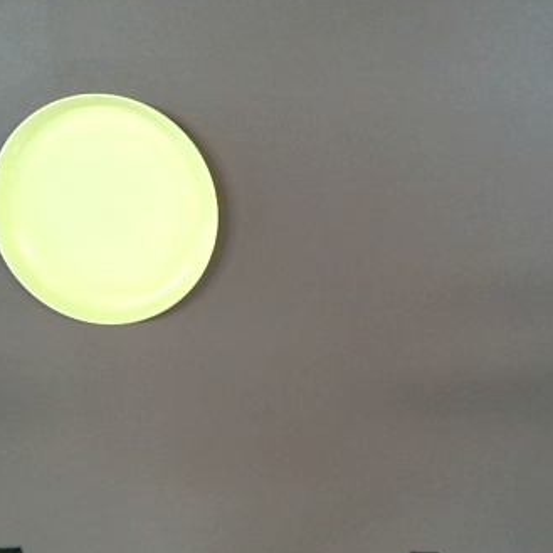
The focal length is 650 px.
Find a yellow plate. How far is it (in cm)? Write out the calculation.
Position in the image: (103, 202)
Opposite edges: (103, 94), (103, 323)
Size in pixels = 323 − 94 = 229 px
Actual size ≈ 18.6 cm
Distance from the camera = focal length × actual size ÷ size in pixels = 650 × 18.6 ÷ 229 = 52.8 cm
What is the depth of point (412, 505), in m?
0.622
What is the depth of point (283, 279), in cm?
55.9
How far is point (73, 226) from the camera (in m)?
0.544
